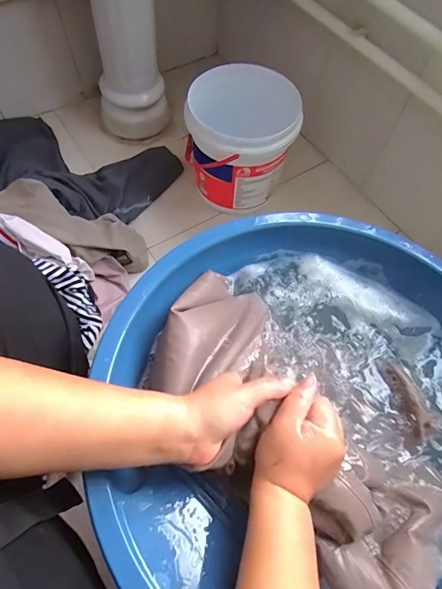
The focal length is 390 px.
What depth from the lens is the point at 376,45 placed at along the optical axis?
85.3 cm

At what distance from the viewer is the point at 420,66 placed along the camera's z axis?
791mm

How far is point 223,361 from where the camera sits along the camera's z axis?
16.84 inches

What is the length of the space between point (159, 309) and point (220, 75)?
667mm

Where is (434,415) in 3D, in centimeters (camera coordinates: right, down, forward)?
(25.6, 14.5, 46.3)

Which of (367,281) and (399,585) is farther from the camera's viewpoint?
(367,281)

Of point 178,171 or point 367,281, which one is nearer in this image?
point 367,281

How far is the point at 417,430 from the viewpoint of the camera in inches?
17.82

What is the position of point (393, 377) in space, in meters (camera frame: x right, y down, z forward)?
(0.214, 0.103, 0.481)

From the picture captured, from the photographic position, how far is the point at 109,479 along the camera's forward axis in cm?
36.1

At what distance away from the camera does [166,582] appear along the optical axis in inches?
12.78

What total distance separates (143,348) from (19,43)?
39.06 inches

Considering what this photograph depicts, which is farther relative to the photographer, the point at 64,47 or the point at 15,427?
the point at 64,47

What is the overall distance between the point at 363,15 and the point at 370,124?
229mm

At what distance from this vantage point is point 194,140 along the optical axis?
927 mm

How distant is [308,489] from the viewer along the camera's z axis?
0.326 metres

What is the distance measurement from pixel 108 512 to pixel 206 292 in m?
0.250

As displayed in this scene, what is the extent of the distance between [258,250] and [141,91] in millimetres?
763

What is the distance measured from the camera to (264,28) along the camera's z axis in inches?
42.32

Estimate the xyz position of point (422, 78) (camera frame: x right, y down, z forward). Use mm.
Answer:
(418, -450, 805)

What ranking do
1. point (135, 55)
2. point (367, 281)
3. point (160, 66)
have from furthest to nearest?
point (160, 66)
point (135, 55)
point (367, 281)

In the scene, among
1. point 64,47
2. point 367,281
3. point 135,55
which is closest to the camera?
point 367,281

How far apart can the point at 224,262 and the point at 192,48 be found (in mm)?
1069
